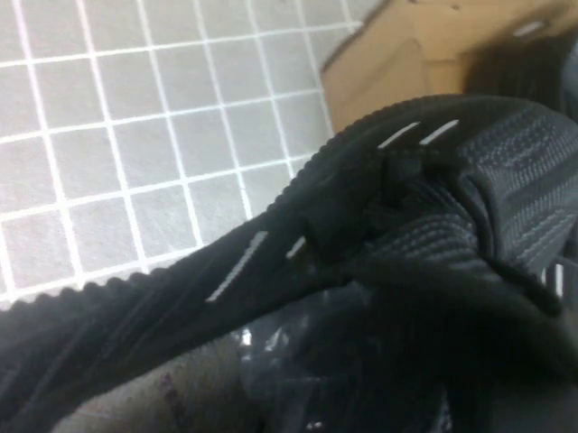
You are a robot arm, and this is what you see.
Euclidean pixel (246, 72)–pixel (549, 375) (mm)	356
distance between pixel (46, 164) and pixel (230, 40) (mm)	157
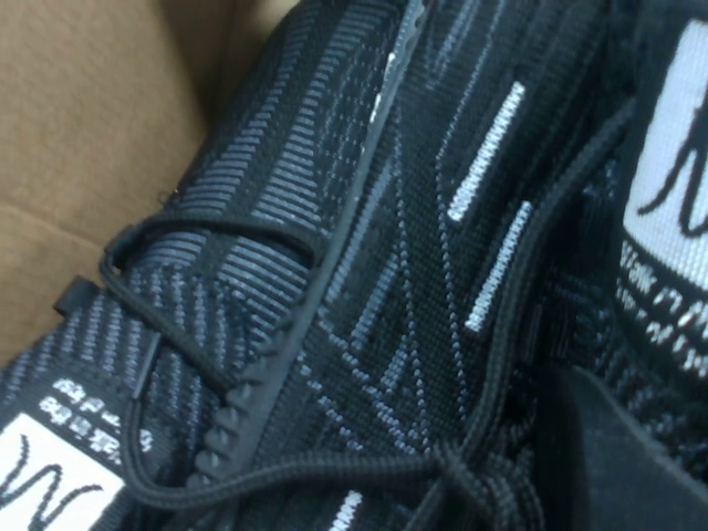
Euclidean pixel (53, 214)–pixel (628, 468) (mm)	167
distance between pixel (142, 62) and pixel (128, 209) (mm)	49
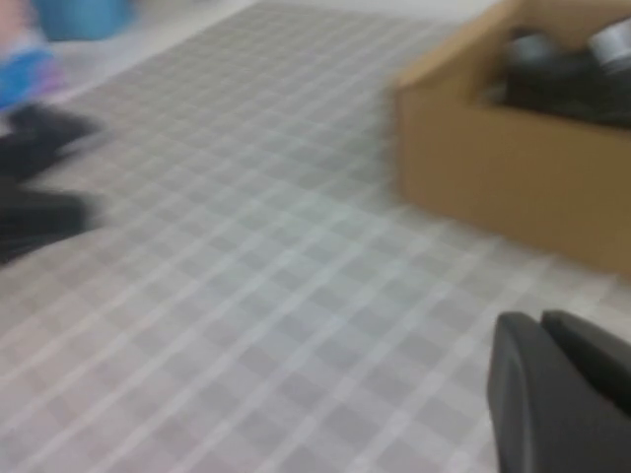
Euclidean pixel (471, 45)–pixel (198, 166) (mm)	331
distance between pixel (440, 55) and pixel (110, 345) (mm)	386
